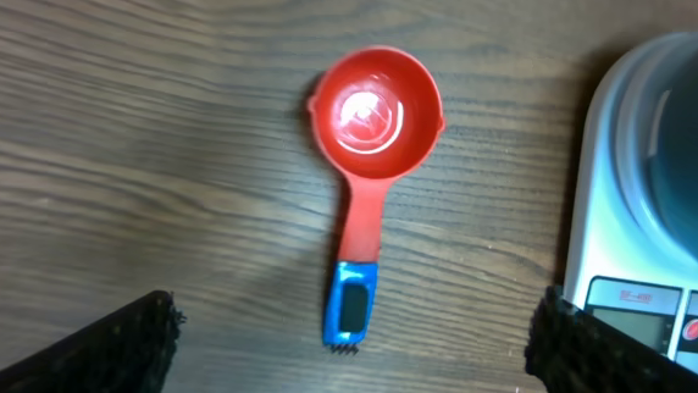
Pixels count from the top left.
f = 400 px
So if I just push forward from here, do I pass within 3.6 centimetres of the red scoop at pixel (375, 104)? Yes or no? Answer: Yes.
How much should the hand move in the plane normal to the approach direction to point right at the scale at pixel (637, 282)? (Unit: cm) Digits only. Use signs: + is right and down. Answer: [16.3, 8.7]
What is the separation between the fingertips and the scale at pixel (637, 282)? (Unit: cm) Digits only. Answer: 21.4
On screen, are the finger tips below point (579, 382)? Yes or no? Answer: No.
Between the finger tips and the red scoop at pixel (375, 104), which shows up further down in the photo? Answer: The finger tips.
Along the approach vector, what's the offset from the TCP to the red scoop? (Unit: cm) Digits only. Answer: 12.7
